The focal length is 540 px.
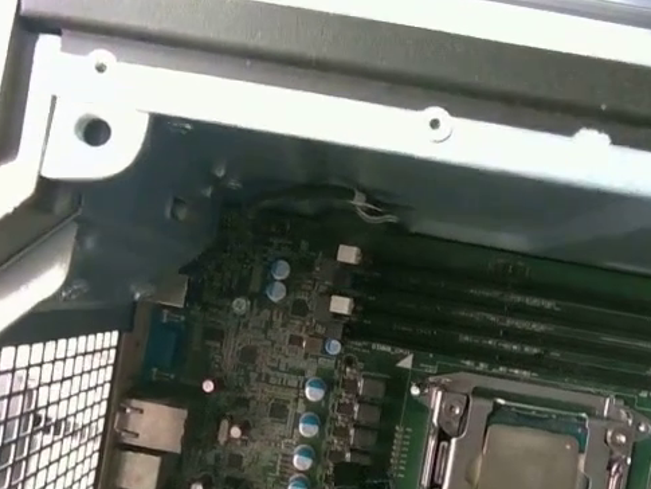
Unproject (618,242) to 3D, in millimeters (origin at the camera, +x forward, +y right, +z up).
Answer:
(177, 98, 1)

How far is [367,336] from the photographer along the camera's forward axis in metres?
0.22

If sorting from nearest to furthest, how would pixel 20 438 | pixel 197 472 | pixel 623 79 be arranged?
pixel 623 79, pixel 20 438, pixel 197 472

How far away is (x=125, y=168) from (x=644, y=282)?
0.717ft

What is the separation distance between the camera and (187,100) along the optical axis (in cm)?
8.0

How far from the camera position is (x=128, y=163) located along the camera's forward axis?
3.20 inches

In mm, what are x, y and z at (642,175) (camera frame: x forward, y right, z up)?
(78, 46, 10)

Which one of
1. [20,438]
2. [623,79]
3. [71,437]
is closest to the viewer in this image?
[623,79]

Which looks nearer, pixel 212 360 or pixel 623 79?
pixel 623 79

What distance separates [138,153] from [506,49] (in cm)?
5.6

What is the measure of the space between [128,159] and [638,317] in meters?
0.22

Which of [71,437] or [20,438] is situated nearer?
[20,438]

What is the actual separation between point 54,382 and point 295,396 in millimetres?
101

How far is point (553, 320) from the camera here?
221mm

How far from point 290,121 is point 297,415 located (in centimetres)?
16.7

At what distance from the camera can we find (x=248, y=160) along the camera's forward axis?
0.503 feet

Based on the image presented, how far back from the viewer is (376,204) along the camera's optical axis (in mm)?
195

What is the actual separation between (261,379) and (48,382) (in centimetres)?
9.4

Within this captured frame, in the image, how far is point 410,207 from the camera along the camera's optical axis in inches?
7.64

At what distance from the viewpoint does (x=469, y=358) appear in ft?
0.72

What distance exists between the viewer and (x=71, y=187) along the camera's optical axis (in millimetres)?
90

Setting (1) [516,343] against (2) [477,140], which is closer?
(2) [477,140]

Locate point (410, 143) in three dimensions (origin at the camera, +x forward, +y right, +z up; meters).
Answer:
(0.079, 0.012, 0.015)
